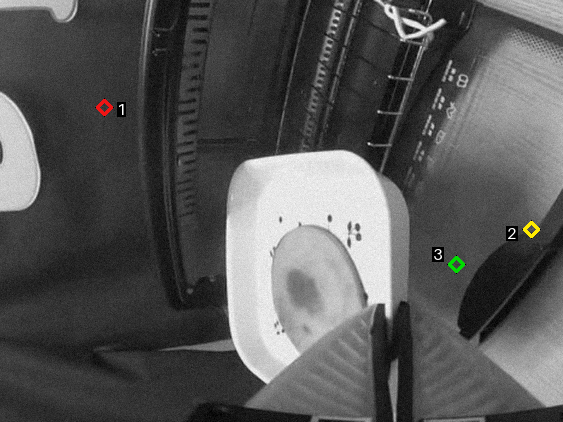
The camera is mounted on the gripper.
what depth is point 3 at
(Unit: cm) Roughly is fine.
Roughly 23 centimeters from the viewpoint.

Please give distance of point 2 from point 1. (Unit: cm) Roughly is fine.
They're about 67 centimeters apart.

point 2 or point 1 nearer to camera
Point 2 is nearer the lens.

